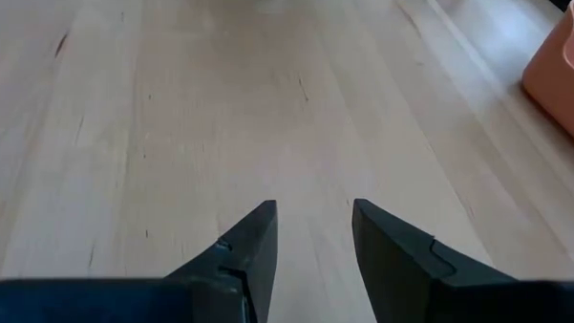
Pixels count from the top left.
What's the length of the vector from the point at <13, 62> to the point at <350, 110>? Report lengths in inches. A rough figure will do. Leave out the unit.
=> 9
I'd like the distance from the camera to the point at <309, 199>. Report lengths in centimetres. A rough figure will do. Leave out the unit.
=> 18
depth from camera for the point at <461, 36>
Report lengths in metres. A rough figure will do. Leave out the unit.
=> 0.30
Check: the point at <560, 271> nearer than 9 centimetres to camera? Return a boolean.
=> False
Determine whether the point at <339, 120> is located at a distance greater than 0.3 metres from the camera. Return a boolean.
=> False
